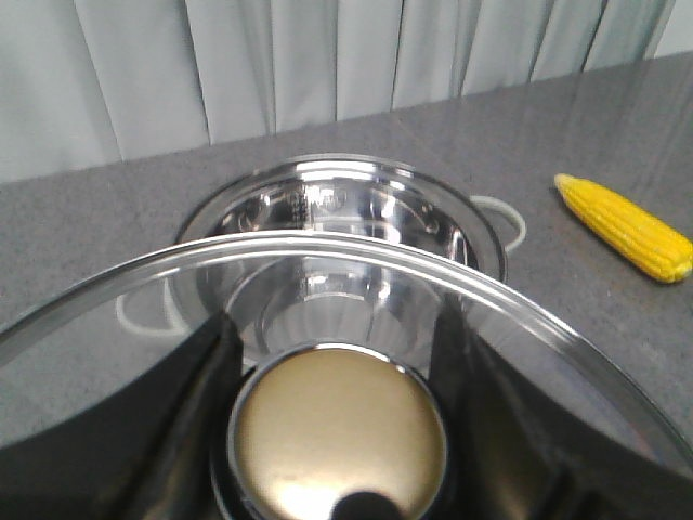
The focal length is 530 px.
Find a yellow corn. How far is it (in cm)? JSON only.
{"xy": [633, 232], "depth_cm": 54.6}
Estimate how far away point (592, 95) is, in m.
0.878
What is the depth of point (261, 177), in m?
0.441
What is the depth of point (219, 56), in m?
0.653
